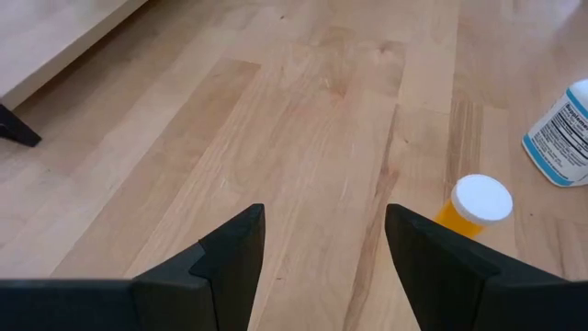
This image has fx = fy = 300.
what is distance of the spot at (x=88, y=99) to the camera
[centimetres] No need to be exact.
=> 29 cm.
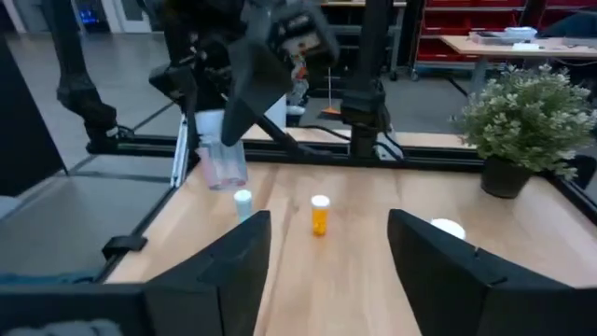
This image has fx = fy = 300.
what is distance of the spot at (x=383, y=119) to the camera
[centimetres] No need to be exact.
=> 60 cm.
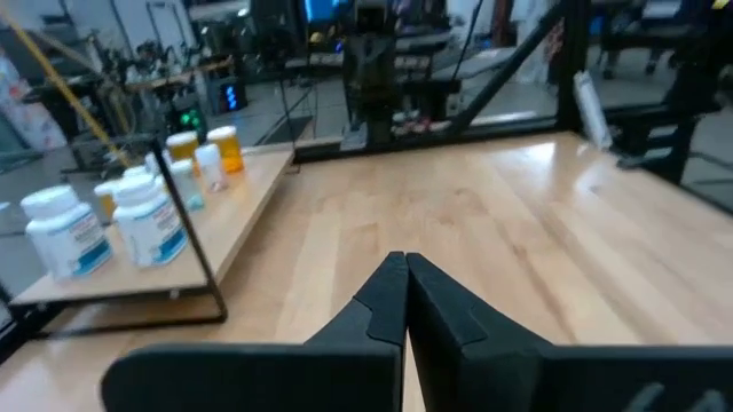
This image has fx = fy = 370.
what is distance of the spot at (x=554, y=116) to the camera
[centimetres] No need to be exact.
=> 73 cm.
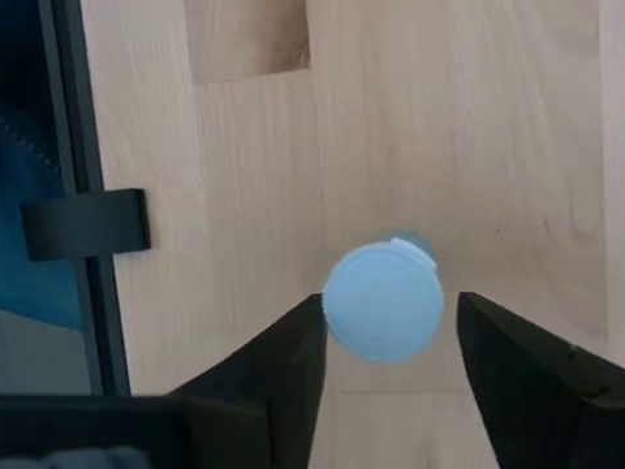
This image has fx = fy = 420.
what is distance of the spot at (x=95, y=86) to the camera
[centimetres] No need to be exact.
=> 18 cm.
